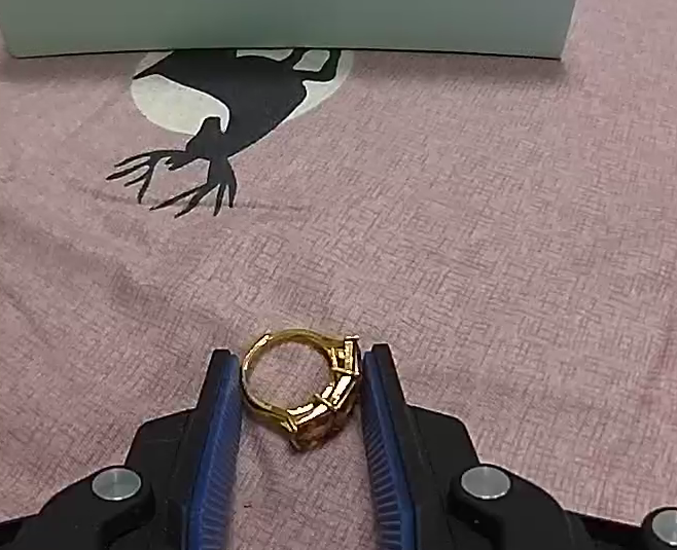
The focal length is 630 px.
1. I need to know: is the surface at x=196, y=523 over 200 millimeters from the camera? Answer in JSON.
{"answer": false}
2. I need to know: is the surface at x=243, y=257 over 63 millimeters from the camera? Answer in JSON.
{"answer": true}
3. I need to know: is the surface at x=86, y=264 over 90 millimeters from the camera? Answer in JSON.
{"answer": true}
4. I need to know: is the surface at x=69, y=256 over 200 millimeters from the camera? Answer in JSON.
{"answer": false}
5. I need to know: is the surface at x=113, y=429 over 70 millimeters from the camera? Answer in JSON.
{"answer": true}
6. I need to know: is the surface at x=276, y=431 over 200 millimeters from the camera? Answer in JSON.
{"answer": false}
